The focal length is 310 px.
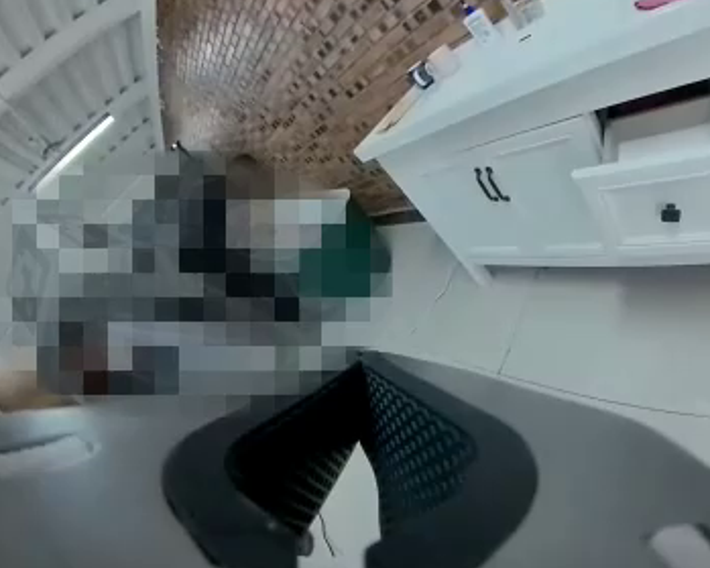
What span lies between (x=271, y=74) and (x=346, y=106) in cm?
62.1

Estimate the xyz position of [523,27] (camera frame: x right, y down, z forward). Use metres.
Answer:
(0.532, -0.767, 0.653)

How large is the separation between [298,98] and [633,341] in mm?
2096

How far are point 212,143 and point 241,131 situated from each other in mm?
1000

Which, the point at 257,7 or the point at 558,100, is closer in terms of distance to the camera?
the point at 558,100

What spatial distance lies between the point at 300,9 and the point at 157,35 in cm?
210.6

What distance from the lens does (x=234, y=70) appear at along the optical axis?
1.835 metres

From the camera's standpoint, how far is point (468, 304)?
1298 millimetres

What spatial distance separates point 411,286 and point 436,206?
69.0 centimetres

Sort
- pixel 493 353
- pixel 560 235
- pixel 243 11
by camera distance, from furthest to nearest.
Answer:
pixel 243 11
pixel 493 353
pixel 560 235

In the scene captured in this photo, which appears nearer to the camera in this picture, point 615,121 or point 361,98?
point 615,121

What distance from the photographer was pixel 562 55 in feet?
1.205

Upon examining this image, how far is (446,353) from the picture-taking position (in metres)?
1.236

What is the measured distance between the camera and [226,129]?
273.0 cm

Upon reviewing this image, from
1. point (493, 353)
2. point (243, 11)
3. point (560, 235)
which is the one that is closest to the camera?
point (560, 235)

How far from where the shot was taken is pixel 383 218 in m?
2.331

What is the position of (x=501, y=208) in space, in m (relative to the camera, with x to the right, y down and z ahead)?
(0.443, -0.213, 0.846)

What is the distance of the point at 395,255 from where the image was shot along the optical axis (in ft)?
6.382

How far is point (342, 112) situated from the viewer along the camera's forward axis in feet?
5.311

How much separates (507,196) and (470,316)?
602 millimetres

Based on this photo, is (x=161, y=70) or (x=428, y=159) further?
(x=161, y=70)

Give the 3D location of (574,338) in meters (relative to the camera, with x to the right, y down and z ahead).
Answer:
(0.698, 0.209, 0.880)

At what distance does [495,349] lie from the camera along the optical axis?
1085 millimetres
